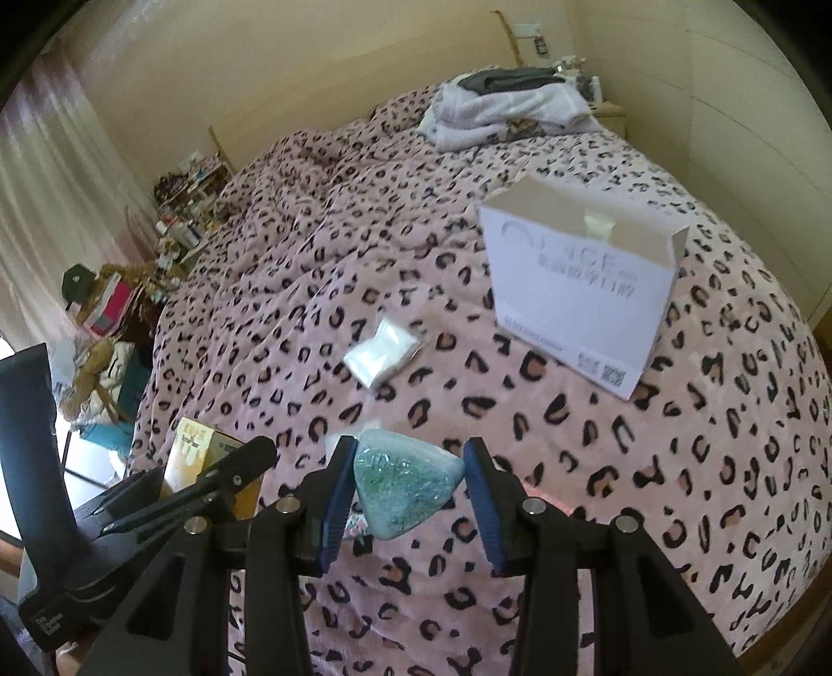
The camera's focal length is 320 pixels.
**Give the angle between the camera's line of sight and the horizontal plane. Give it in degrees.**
51°.

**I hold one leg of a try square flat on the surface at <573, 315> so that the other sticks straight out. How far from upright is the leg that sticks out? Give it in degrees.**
83°.

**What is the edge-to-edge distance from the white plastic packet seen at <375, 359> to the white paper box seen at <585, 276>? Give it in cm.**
10.8 cm.

